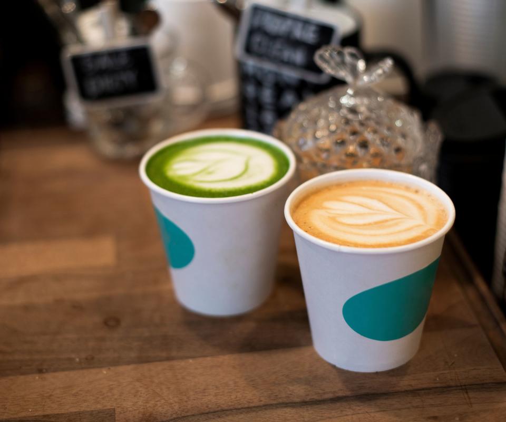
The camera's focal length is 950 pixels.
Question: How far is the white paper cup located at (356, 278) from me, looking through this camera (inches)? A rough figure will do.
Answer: Roughly 17 inches.

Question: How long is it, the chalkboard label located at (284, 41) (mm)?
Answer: Around 60 millimeters long.

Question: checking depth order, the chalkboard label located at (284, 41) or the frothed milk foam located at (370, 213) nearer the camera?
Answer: Going with the frothed milk foam.

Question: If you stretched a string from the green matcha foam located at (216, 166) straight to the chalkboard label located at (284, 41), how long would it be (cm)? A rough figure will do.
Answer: It comes to 11 centimeters.

